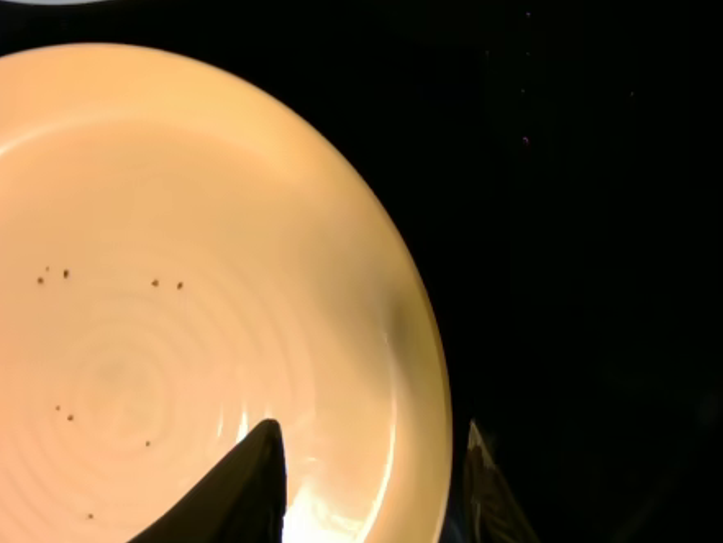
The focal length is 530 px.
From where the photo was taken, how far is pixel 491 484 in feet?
0.225

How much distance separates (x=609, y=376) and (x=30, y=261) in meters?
0.153

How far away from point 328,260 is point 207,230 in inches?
1.23

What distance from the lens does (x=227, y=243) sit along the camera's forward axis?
0.131 meters

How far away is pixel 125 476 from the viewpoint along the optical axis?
0.138 m

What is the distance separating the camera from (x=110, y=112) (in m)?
0.133

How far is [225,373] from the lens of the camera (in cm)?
13.2

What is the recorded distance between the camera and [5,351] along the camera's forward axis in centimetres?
14.5

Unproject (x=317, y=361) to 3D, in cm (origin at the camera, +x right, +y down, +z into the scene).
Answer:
(-1.1, 2.2, 12.8)

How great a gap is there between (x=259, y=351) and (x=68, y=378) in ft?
0.178

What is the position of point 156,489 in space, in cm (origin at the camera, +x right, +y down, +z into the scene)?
(-5.3, 5.6, 13.6)

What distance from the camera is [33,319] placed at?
5.62 inches

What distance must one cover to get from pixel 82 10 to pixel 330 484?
0.485ft

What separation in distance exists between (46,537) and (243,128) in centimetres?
12.0

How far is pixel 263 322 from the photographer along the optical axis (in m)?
0.130

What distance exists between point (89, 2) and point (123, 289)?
8.5 cm

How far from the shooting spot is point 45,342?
5.59 inches

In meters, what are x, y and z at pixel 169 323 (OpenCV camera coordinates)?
(-0.048, 0.013, 0.135)
